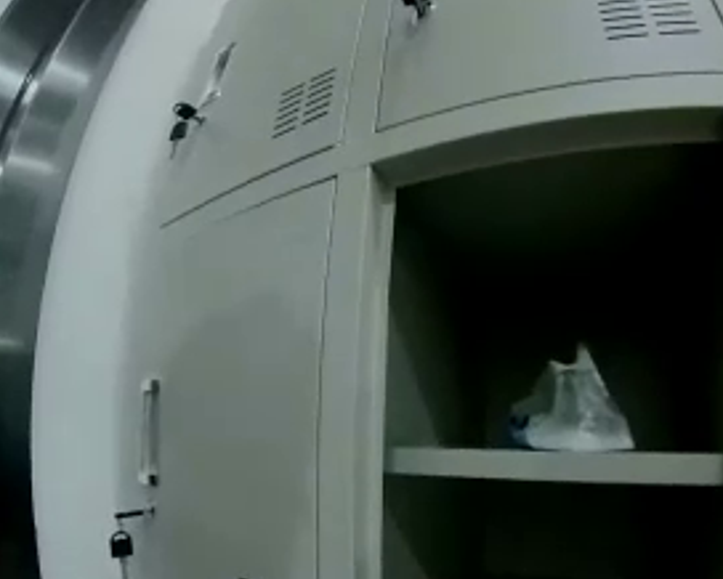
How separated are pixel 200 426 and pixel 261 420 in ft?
0.263

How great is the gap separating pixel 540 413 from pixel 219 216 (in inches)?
14.24

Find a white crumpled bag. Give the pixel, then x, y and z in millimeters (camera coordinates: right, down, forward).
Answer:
[572, 407], at (167, 87, 280)

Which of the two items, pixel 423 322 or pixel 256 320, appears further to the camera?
pixel 423 322

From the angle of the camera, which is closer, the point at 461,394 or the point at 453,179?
the point at 453,179

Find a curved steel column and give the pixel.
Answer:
[11,240]

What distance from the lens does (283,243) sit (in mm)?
346

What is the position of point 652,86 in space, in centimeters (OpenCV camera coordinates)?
(17.2, -14.5, 22.1)

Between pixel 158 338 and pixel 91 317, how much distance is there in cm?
11.3

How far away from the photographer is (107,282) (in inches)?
19.10

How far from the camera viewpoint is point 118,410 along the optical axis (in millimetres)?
441

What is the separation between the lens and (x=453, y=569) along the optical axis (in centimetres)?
40.5

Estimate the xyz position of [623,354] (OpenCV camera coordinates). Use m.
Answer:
(0.363, 0.071, 0.487)

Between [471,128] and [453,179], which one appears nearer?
[471,128]

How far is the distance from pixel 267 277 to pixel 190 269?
0.121 meters

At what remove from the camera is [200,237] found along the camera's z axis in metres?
0.423

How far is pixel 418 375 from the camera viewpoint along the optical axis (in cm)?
39.8

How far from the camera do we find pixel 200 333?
14.82 inches

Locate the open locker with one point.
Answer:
(673, 264)

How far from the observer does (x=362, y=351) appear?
0.274 metres
